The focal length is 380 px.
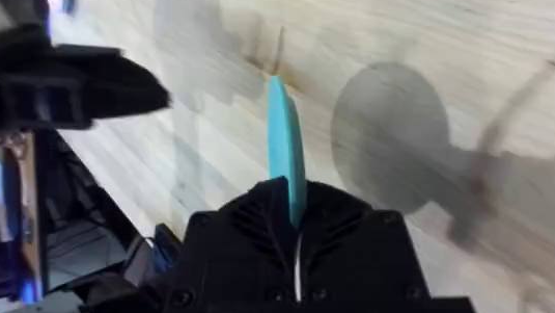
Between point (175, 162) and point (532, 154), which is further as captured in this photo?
point (175, 162)

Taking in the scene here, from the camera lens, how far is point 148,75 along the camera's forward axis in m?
0.311

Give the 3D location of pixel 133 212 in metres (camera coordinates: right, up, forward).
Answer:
(-0.239, -0.093, 0.641)

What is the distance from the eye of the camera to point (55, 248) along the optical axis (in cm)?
245.9

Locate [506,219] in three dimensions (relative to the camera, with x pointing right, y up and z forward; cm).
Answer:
(14.6, -4.0, 23.5)

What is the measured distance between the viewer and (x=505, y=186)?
23.2cm

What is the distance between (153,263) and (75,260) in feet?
7.334

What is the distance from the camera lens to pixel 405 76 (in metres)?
0.263

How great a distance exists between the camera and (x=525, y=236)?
23.0 centimetres

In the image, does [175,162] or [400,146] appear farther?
[175,162]

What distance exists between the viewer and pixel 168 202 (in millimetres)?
549

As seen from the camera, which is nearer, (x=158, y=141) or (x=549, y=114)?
(x=549, y=114)

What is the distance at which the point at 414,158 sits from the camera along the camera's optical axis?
271 mm

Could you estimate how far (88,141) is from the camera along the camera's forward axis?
720 millimetres

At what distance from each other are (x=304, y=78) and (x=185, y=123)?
20.4 centimetres

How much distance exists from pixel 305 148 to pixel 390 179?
8.6 cm

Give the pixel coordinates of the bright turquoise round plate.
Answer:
[283, 147]

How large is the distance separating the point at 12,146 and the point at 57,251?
1.286 metres
